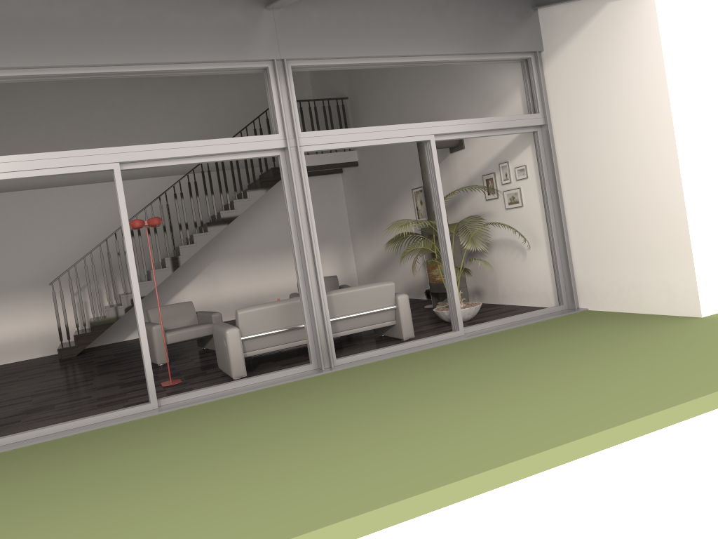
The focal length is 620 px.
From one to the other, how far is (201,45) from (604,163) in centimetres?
431

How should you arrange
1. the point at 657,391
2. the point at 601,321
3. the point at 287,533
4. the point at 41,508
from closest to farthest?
the point at 287,533 < the point at 41,508 < the point at 657,391 < the point at 601,321

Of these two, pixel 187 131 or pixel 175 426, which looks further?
pixel 187 131

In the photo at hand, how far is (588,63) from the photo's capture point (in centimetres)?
669

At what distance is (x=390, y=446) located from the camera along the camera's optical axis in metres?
3.66

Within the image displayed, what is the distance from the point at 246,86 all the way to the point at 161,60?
8.50 m

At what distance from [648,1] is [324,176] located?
8.32m

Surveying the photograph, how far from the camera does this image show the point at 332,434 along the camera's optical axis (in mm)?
4060

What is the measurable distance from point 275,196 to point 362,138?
6.81 m

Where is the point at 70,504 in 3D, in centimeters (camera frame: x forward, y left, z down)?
(351, 163, 146)

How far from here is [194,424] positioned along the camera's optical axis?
4846 mm

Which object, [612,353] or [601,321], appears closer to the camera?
[612,353]

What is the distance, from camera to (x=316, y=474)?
3.38 meters

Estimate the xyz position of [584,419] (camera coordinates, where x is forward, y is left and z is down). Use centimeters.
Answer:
(360, -131, 101)

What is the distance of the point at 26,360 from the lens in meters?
11.0

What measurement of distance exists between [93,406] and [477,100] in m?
6.10

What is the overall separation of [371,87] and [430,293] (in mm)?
4245

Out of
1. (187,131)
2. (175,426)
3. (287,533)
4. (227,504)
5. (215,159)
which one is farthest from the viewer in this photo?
(187,131)

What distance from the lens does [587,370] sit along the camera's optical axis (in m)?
4.65

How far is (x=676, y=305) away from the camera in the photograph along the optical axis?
6.11 metres

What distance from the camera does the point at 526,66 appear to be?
7401 millimetres

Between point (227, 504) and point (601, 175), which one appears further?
point (601, 175)

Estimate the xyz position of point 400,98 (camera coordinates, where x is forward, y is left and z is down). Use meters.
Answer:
(10.63, -0.70, -2.51)
